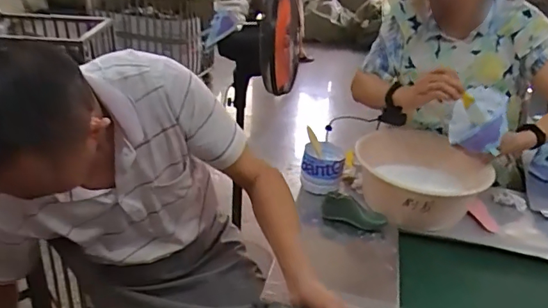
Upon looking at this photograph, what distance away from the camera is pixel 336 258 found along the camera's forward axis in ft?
3.518

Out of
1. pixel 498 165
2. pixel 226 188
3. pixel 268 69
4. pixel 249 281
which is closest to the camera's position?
pixel 249 281

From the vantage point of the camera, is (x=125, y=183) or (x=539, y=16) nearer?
(x=125, y=183)

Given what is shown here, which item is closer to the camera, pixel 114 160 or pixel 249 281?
pixel 114 160

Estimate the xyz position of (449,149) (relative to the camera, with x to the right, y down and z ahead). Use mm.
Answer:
(407, -11, 1129)

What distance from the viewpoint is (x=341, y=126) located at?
1399mm

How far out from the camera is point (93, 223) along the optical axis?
0.865 metres

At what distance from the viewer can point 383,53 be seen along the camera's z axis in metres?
1.277

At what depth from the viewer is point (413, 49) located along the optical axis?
126.3cm

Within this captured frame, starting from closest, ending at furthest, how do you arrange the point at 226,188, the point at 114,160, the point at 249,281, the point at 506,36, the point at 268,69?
the point at 114,160
the point at 249,281
the point at 506,36
the point at 268,69
the point at 226,188

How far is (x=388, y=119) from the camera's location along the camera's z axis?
123.0 centimetres

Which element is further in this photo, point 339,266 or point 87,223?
point 339,266

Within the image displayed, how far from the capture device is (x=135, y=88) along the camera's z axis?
787mm

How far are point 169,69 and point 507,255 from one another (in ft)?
2.733

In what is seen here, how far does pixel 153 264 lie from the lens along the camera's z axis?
96.1 cm

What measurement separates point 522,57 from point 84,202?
3.349 ft

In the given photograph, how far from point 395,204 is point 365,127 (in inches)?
12.75

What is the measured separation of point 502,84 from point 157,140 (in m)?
0.857

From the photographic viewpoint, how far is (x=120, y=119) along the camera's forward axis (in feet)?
2.599

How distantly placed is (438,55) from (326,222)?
1.678 ft

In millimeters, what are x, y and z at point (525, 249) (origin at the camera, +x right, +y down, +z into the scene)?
(557, 212, 1075)

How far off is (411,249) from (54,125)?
814 millimetres

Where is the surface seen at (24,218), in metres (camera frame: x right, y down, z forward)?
(-0.423, 0.109, 0.823)
